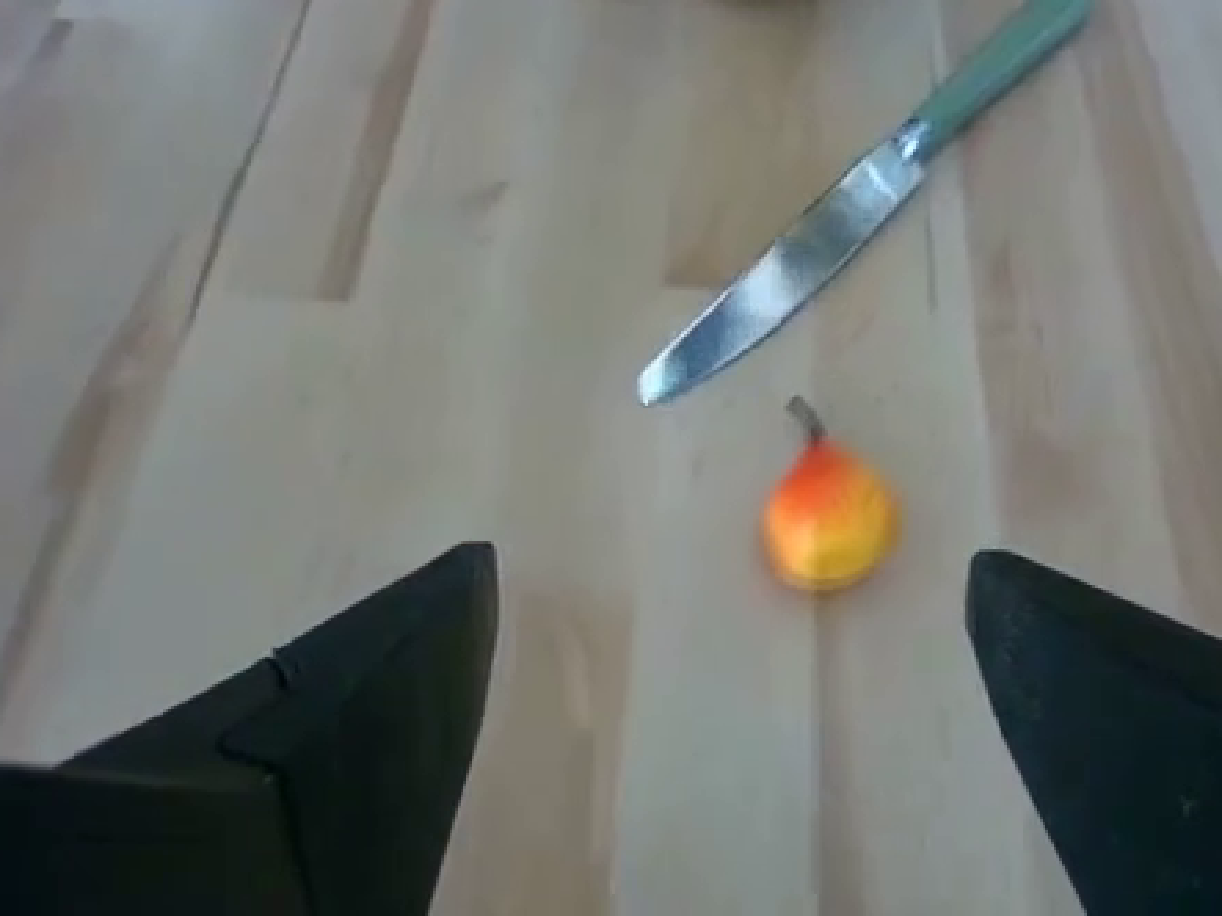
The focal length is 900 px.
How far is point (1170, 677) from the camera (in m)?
0.07
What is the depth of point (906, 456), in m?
0.23
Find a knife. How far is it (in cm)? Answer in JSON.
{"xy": [853, 211], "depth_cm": 26.4}
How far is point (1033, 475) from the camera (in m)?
0.23
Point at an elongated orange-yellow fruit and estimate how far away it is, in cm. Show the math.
Location: (828, 511)
Opposite edges: (768, 548), (858, 459)
Size in pixels = √((858 - 768)² + (548 - 459)²) = 127 px
Physical size ≈ 2.9 cm
Distance = focal length × physical size / size in pixels = 900 × 2.9 / 127 = 20.6 cm
